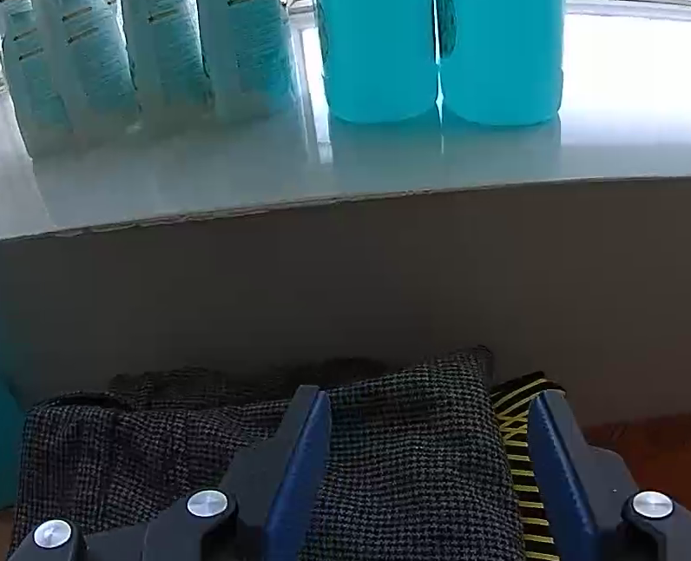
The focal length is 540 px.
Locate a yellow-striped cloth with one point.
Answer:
(523, 477)

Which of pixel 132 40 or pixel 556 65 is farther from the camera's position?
pixel 132 40

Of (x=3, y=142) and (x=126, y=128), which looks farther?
(x=3, y=142)

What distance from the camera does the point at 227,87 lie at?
342 millimetres

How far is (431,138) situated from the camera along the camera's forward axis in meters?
0.28

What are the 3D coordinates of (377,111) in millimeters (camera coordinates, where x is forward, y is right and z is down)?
(307, 17, -100)

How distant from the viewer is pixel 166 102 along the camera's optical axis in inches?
14.00

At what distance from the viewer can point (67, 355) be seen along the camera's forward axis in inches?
11.85

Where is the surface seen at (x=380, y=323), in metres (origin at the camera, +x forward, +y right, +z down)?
(0.267, 0.017, 0.021)

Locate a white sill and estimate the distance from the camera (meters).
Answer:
(510, 153), 0.252 meters

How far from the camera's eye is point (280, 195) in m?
0.25

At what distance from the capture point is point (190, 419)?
22.3 cm

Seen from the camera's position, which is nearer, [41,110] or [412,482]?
[412,482]

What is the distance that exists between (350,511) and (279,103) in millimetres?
274

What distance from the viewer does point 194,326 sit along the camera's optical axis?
0.28 m

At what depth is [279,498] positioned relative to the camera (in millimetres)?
82

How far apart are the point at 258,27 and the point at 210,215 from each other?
0.16m

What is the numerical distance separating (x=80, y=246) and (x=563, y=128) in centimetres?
27.1

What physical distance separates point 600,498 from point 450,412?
0.391ft
